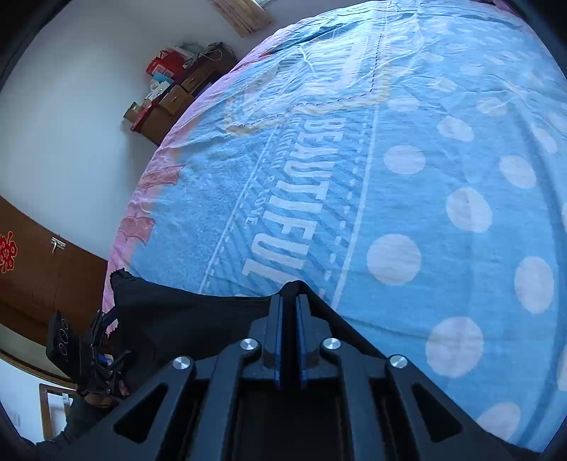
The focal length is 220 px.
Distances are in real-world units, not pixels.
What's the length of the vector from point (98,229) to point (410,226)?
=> Around 223 centimetres.
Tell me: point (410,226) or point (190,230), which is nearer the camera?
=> Point (410,226).
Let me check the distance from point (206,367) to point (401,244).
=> Around 11 centimetres.
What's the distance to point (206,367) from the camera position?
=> Around 7 centimetres.
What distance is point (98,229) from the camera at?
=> Around 144 centimetres.
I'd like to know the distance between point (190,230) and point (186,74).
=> Around 203 centimetres.
